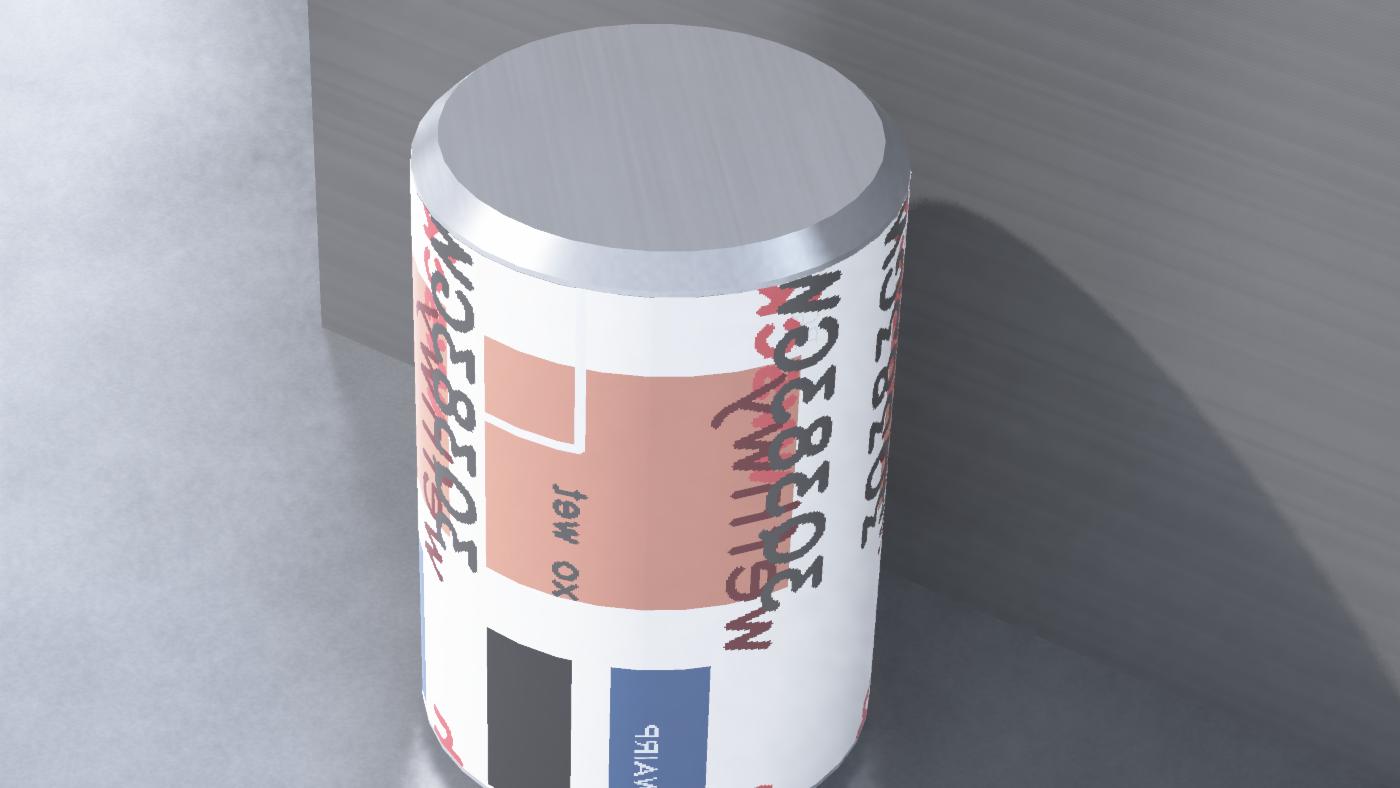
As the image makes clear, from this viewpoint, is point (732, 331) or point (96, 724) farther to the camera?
point (96, 724)

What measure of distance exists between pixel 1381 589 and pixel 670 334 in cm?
13.1

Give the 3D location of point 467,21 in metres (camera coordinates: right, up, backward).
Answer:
(-0.041, 0.065, -0.565)

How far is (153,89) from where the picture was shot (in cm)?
70.0

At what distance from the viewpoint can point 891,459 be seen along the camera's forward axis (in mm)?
556

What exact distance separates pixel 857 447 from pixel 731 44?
0.066 meters

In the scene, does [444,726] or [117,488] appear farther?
[117,488]

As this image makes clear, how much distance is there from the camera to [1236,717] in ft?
1.768

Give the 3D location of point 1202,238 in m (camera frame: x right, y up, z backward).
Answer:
(0.077, 0.024, -0.497)

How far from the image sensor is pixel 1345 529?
50.7 centimetres

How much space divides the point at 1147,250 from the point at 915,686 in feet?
0.291

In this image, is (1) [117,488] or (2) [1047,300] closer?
(2) [1047,300]

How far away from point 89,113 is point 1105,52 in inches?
10.94

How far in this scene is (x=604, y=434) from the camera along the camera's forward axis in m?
0.462

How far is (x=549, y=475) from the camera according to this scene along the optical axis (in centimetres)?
47.0

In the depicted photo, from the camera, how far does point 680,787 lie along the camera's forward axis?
1.642ft

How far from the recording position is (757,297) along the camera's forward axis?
45.1 cm
